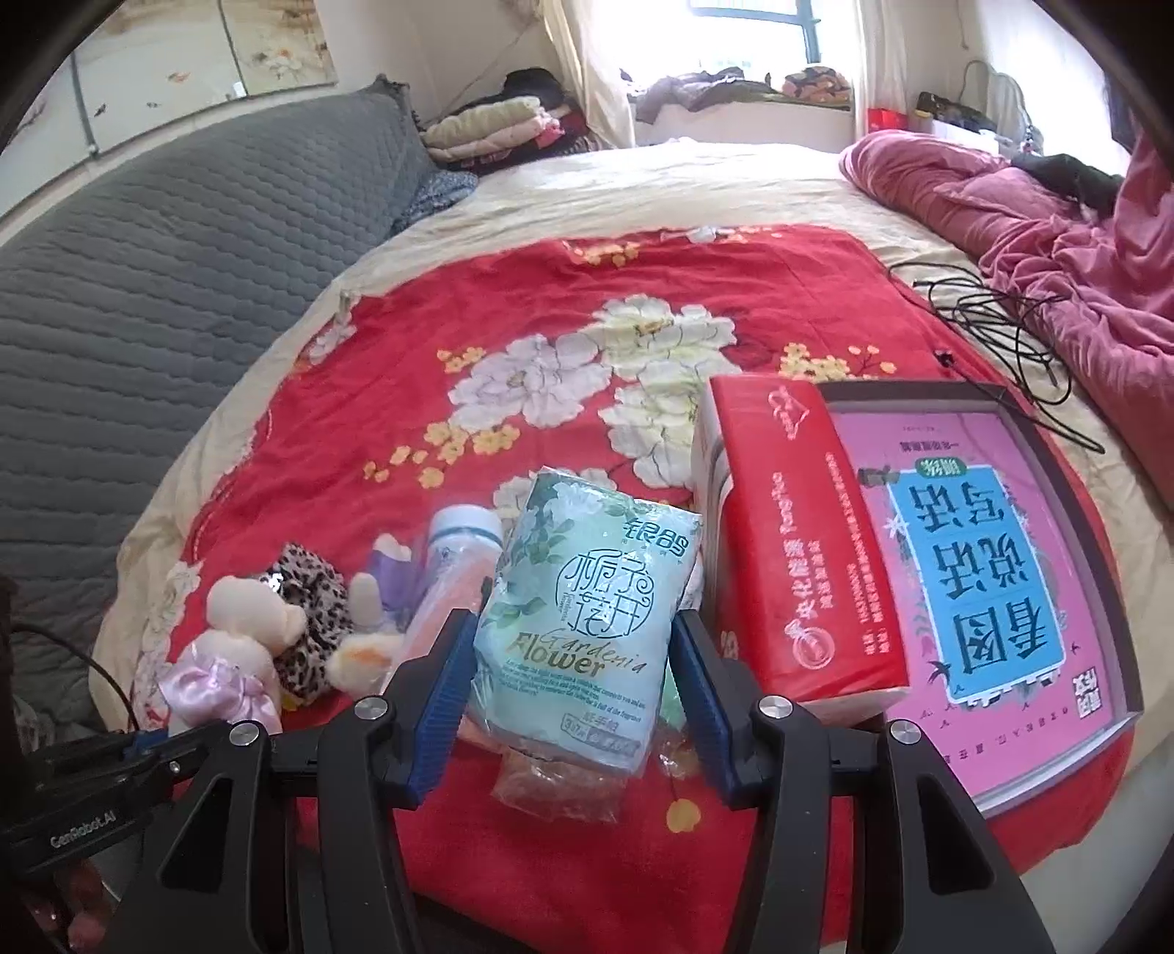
Give your best guess for how wide the pale green tissue pack at <593, 571> is. In centimeters, please. Use a full sentence. Answer: The breadth of the pale green tissue pack at <593, 571> is about 4.8 centimetres.
What depth does the camera see the pale green tissue pack at <593, 571> at, in centimeters? Use a full sentence. Answer: The image puts the pale green tissue pack at <593, 571> at a depth of 11.4 centimetres.
